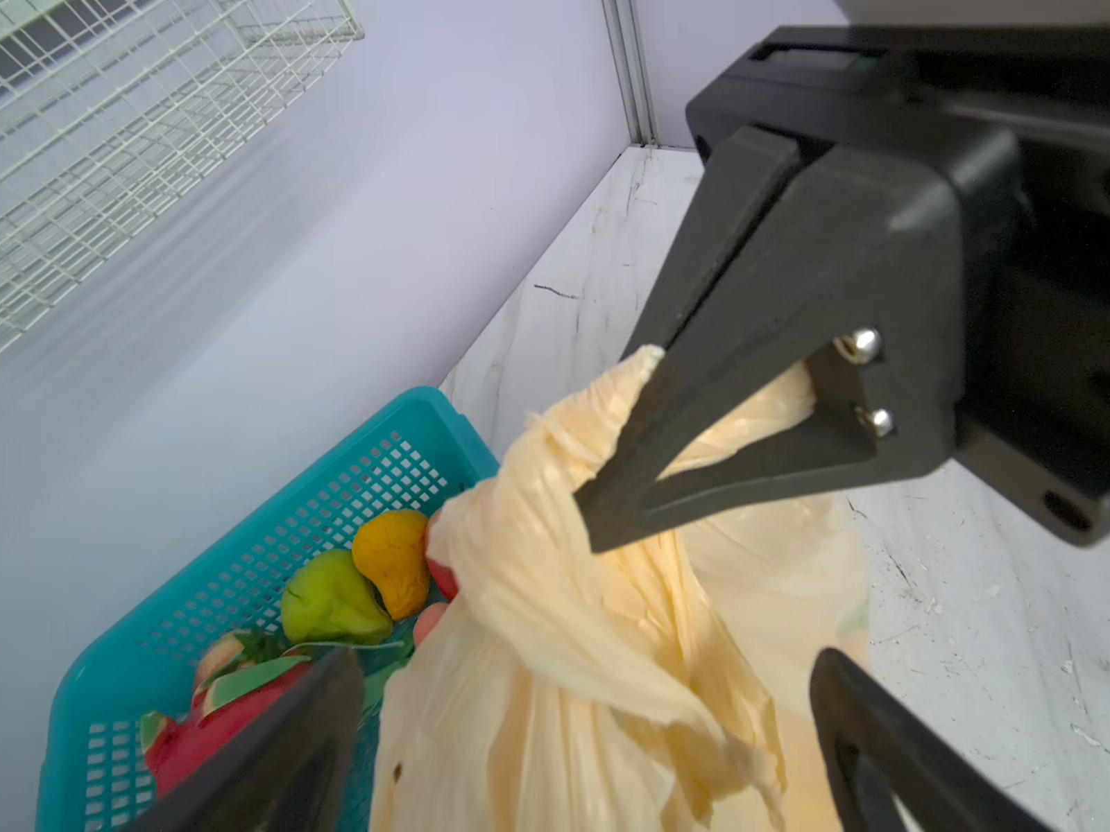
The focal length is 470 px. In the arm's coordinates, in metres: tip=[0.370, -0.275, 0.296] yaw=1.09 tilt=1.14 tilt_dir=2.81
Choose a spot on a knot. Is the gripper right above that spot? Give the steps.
Knot: pixel (541, 469)
Where the gripper would land: (718, 754)
Error right in the image ~ 0.003 m
Error up in the image ~ 0.026 m
Image right, in the arm's axes = (cos(yaw), sin(yaw)) = (cos(1.09), sin(1.09)) = (0.462, 0.887)
Image up, in the arm's axes = (-sin(yaw), cos(yaw)) = (-0.887, 0.462)
Move = error right * image right + error up * image up = 0.003 * (0.462, 0.887) + 0.026 * (-0.887, 0.462) = (-0.022, 0.015) m
Target = tip + move = (0.370, -0.275) + (-0.022, 0.015) = (0.348, -0.260) m
Length of the move = sqrt((-0.022)**2 + 0.015**2) = 0.027 m
Lined up (within 0.02 m)? 0.027 >= 0.02, so no
